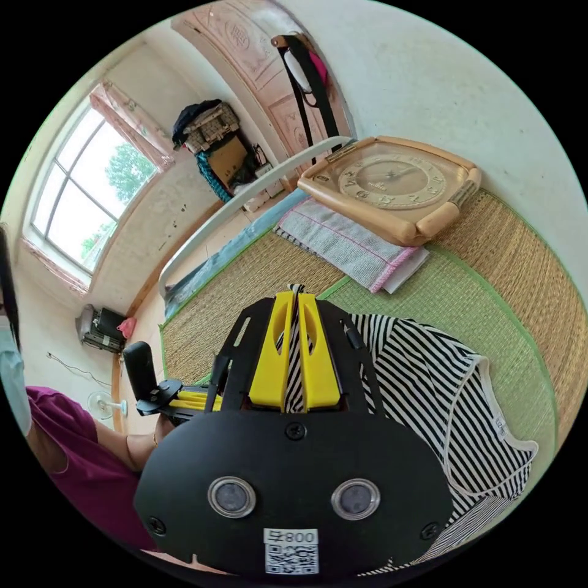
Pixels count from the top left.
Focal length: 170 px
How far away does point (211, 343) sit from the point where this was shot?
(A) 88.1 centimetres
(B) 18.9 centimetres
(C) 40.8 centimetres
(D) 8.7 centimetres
(C) 40.8 centimetres
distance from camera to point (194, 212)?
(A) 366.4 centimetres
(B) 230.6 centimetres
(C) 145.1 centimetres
(B) 230.6 centimetres
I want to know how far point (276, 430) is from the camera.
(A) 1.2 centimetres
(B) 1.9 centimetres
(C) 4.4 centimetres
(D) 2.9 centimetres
(C) 4.4 centimetres
